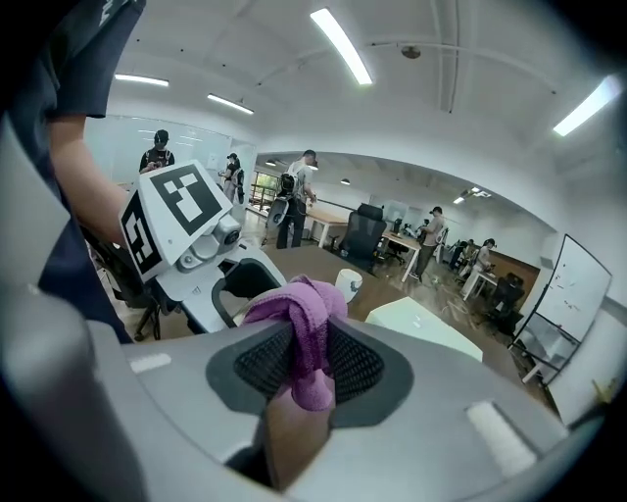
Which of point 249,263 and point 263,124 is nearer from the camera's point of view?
point 249,263

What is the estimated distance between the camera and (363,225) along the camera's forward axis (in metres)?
1.93

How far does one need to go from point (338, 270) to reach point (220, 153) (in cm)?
503.3

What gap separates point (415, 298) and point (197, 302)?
2737 millimetres

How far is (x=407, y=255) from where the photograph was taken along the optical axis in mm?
3782

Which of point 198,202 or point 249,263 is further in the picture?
point 249,263

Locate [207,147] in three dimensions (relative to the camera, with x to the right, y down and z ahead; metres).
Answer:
(-3.061, -2.760, 3.209)

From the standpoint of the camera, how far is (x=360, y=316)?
0.41 metres

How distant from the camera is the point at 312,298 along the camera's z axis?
0.339 ft

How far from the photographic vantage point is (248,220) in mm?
3976

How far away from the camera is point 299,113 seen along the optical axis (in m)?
3.33

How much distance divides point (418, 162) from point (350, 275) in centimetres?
286.1

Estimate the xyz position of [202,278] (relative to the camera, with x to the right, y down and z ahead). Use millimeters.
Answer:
(-99, 30, 110)

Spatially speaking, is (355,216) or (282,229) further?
(282,229)

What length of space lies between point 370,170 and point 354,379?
586.1 centimetres

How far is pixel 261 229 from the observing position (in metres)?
3.43

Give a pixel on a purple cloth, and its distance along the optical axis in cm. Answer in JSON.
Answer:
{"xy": [299, 325], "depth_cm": 9.6}

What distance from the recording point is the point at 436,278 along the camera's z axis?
10.196 ft
